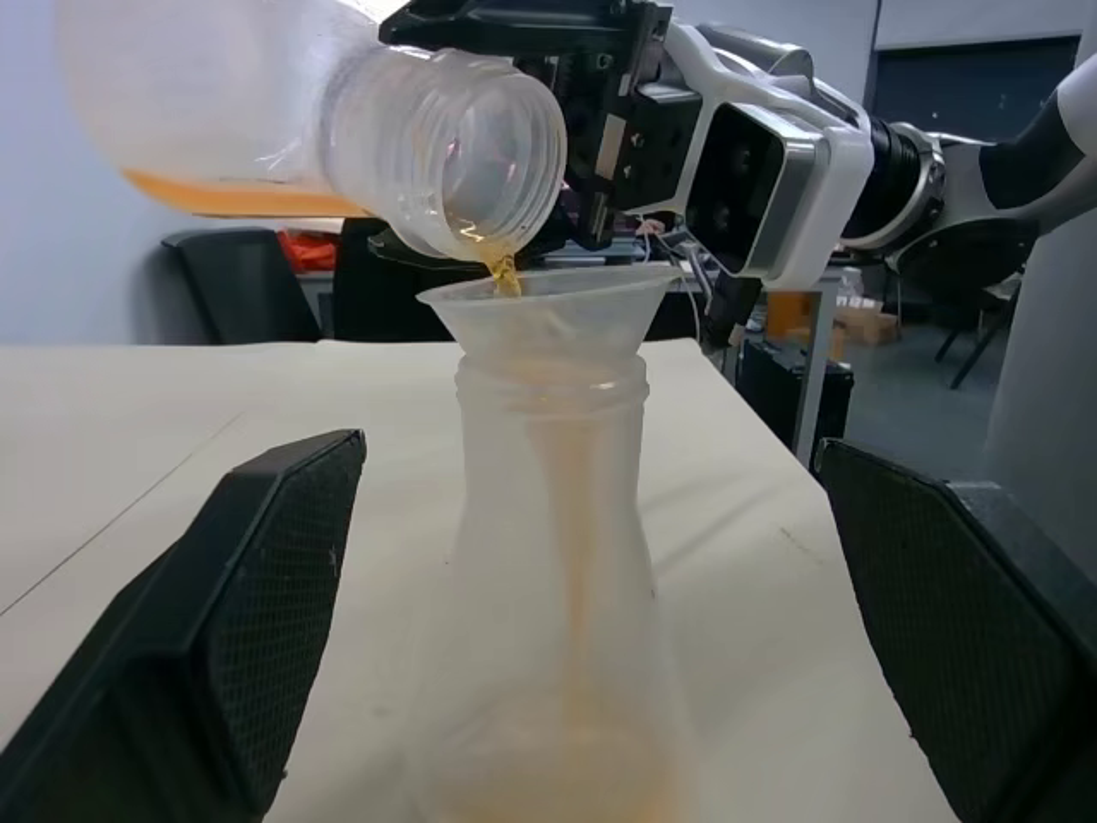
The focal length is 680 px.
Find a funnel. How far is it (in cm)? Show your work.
Position in the image: (557, 312)
Edge pixels: (444, 323), (655, 311)
Apparent size = √((655 − 444)² + (323 − 311)²) = 211 px
Real size ≈ 4.6 cm
Distance = focal length × real size ÷ apparent size = 680 × 4.6 ÷ 211 = 14.8 cm
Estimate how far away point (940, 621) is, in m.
0.07
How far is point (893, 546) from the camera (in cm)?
8.1
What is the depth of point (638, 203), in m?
0.20
